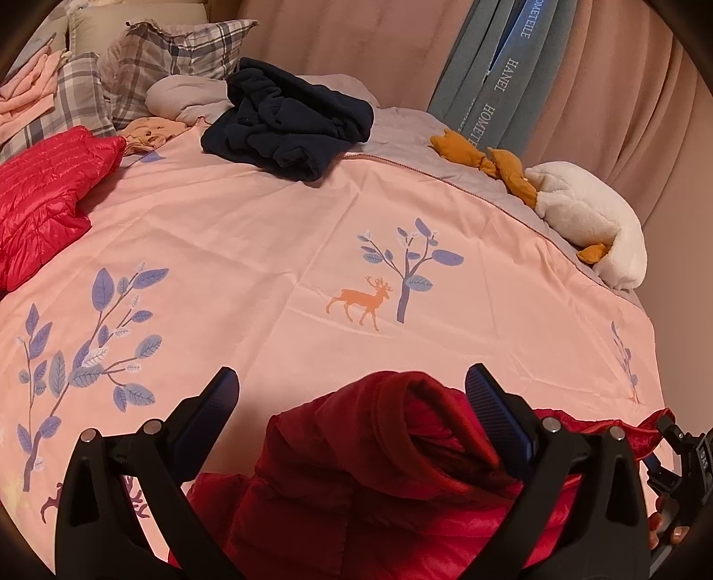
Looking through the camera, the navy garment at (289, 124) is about 15 in away.
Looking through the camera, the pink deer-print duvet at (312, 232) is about 14 in away.
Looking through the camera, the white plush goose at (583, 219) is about 20 in away.
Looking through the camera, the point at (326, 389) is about 8 in away.
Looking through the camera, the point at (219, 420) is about 3 in away.
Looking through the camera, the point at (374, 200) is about 18 in away.
